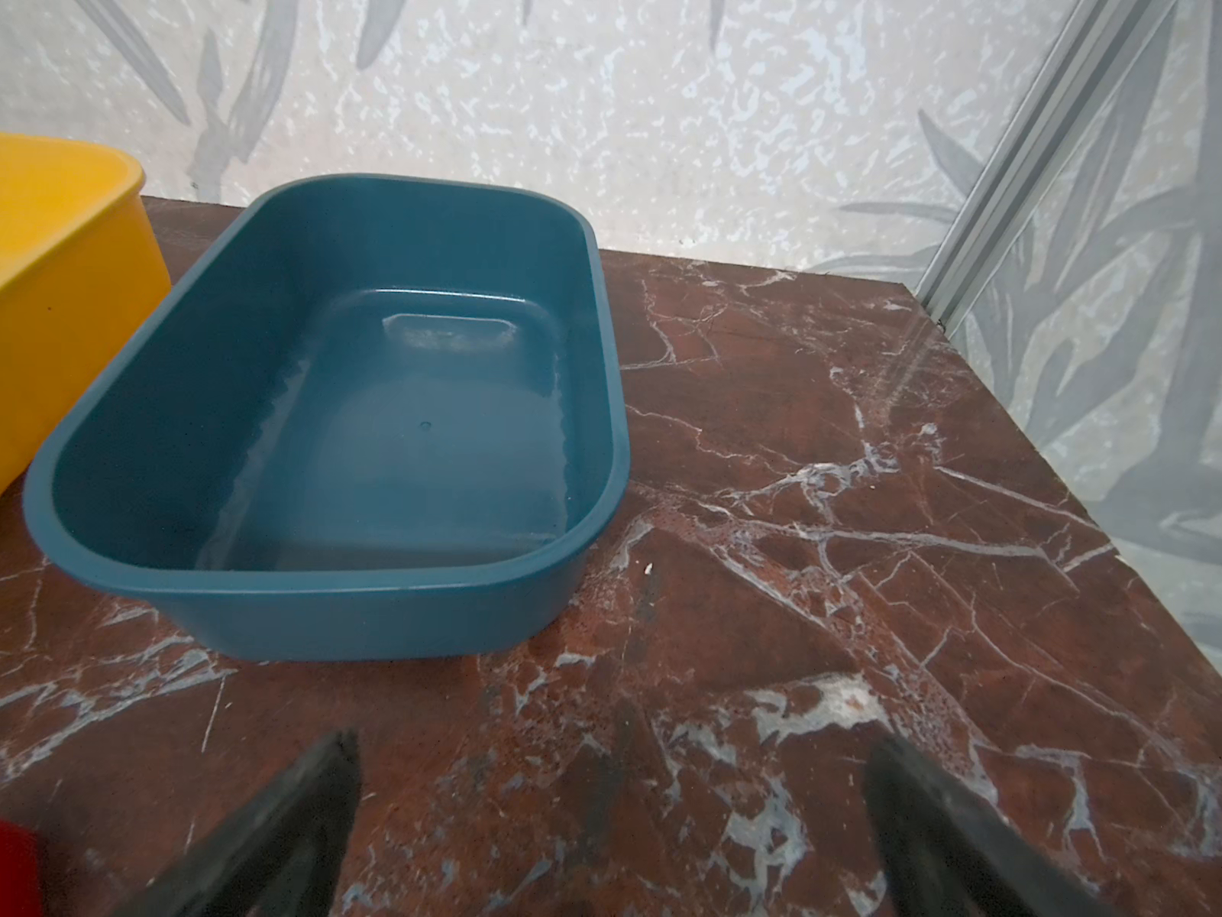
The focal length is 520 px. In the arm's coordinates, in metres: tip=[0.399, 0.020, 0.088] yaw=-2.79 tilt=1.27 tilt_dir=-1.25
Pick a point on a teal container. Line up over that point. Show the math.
Teal container: at (335, 469)
Where the gripper would land: (568, 861)
Gap right in the picture ≈ -0.109 m
Gap up in the picture ≈ 0.130 m
Picture right, in the arm's axes = (cos(yaw), sin(yaw)) = (cos(-2.79), sin(-2.79)) = (-0.939, -0.344)
Picture up, in the arm's axes = (-sin(yaw), cos(yaw)) = (0.344, -0.939)
Move = gap right × picture right + gap up × picture up = -0.109 × (-0.939, -0.344) + 0.130 × (0.344, -0.939) = (0.147, -0.085) m
Goal = tip + move = (0.399, 0.020) + (0.147, -0.085) = (0.546, -0.065) m
Distance to move = √(0.147² + (-0.085)²) = 0.170 m
Lined up already (within 0.02 m)? 0.170 ≥ 0.02, so no
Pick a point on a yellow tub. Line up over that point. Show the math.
Yellow tub: at (30, 278)
Where the gripper would land: (568, 861)
Gap right in the picture ≈ -0.213 m
Gap up in the picture ≈ 0.154 m
Picture right, in the arm's axes = (cos(yaw), sin(yaw)) = (cos(-2.79), sin(-2.79)) = (-0.939, -0.344)
Picture up, in the arm's axes = (-sin(yaw), cos(yaw)) = (0.344, -0.939)
Move = gap right × picture right + gap up × picture up = -0.213 × (-0.939, -0.344) + 0.154 × (0.344, -0.939) = (0.253, -0.071) m
Goal = tip + move = (0.399, 0.020) + (0.253, -0.071) = (0.652, -0.051) m
Distance to move = √(0.253² + (-0.071)²) = 0.263 m
Lined up already (within 0.02 m)? 0.263 ≥ 0.02, so no
